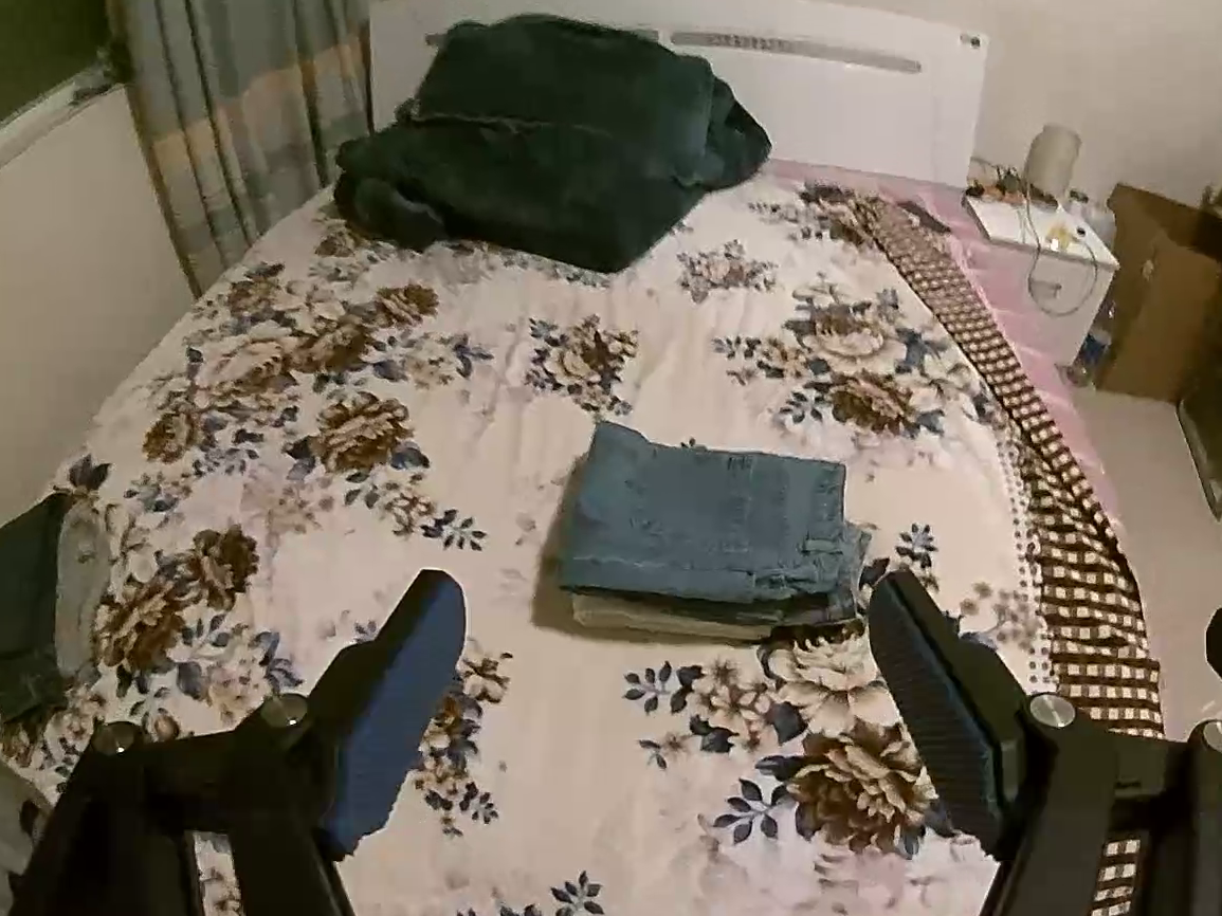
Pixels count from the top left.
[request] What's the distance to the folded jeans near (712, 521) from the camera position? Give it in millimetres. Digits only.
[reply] 728
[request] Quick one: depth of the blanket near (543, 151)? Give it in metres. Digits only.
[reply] 1.32
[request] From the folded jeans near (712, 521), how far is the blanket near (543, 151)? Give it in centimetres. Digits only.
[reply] 95
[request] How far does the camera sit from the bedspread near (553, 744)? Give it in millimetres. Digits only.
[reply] 618
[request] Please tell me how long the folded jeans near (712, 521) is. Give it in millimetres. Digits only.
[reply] 324
